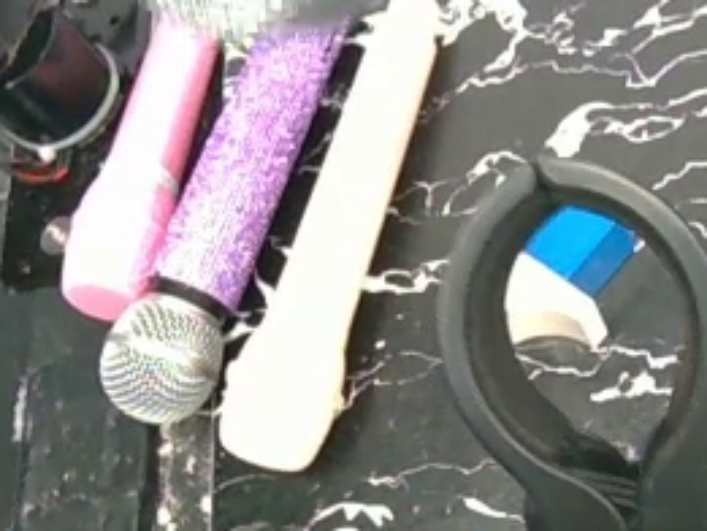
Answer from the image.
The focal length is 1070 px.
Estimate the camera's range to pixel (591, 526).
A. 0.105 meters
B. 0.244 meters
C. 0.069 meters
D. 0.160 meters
D
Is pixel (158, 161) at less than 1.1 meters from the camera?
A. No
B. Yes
B
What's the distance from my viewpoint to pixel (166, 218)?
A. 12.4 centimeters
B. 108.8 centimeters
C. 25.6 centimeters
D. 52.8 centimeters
D
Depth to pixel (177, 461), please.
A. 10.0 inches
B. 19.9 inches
B
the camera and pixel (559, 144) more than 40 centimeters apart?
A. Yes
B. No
A
